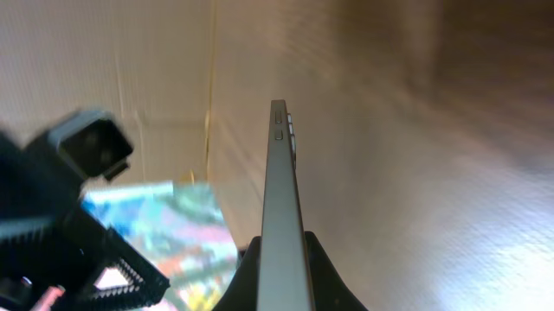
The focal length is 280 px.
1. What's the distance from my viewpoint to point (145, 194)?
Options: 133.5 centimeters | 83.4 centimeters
83.4 centimeters
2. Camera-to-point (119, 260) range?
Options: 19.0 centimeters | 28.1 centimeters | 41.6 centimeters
19.0 centimeters
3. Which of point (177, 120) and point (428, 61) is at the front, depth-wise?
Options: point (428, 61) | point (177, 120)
point (428, 61)
